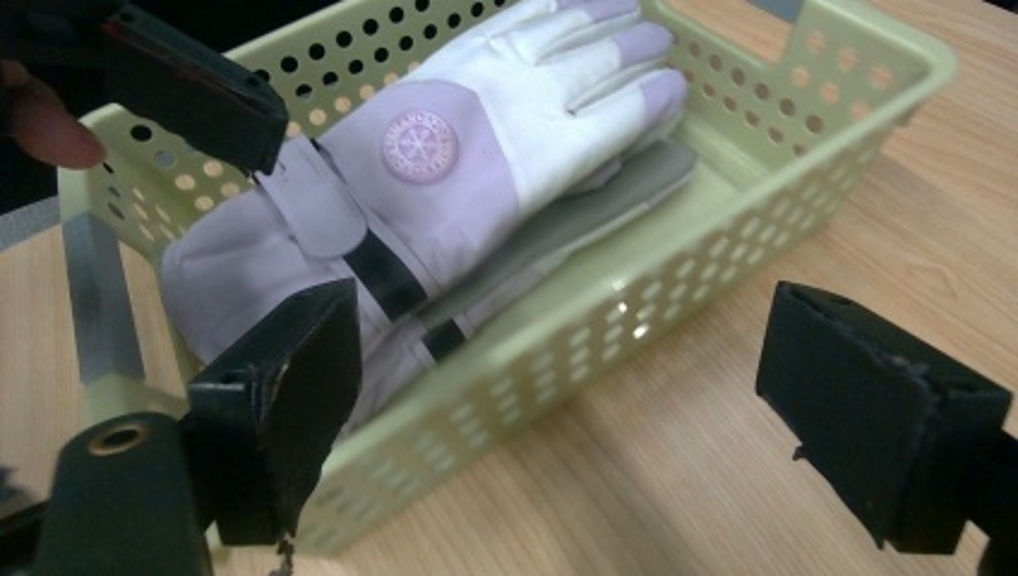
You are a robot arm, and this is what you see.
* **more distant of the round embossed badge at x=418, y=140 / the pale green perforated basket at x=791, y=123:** the pale green perforated basket
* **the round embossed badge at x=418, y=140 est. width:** 0.030 m
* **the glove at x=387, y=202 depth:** 0.201 m
